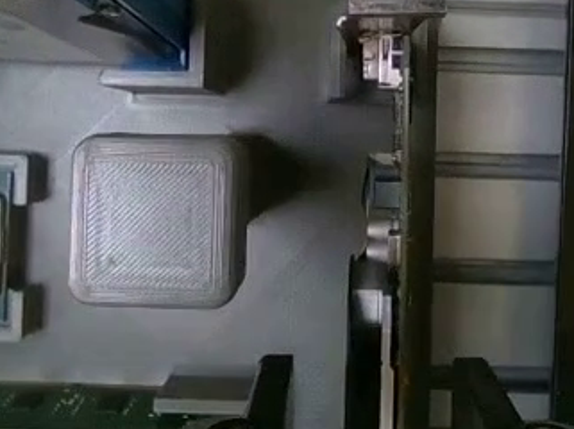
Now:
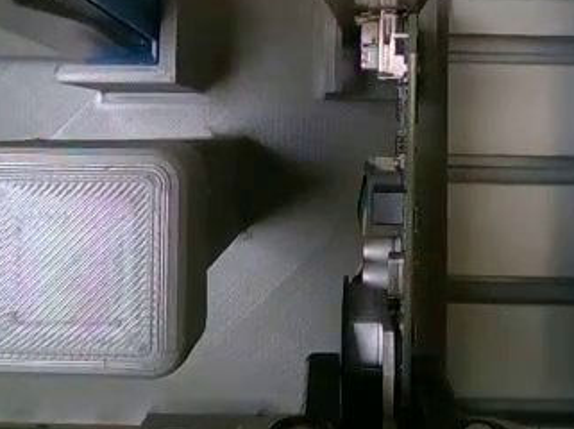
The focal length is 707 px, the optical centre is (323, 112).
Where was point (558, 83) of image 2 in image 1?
[527, 89]
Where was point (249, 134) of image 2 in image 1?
[262, 132]
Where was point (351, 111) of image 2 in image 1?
[353, 113]
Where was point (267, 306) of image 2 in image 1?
[273, 281]
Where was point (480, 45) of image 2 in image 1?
[463, 56]
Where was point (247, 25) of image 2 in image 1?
[258, 37]
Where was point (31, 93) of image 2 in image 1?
[69, 94]
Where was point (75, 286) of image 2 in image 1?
[152, 231]
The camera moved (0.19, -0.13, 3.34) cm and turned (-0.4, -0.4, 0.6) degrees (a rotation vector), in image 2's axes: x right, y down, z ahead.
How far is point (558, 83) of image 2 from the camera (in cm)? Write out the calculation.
Match in image 1: (527, 89)
Lens distortion: small
Corrected for the turn = (527, 89) rotated by (0.4, 0.4, -0.6) degrees = (532, 82)
Disparity in x = 532 - 558 = -26 px
Pixels from centre = 532 - 323 = 209 px
Depth = (focal length * move right - pixels from centre * move ahead) / disparity = (707 * 0.19 - 209 * 3.34) / (-26) = (134.33 - 698.06) / (-26) = -563.73 / (-26) = 21.7 cm
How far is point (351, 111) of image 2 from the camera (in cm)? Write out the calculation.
Match in image 1: (353, 113)
Lens distortion: small
Corrected for the turn = (353, 113) rotated by (0.4, 0.4, -0.6) degrees = (358, 108)
Disparity in x = 358 - 351 = 7 px, too small to triangulate
Depth by eye: about 22.2 cm
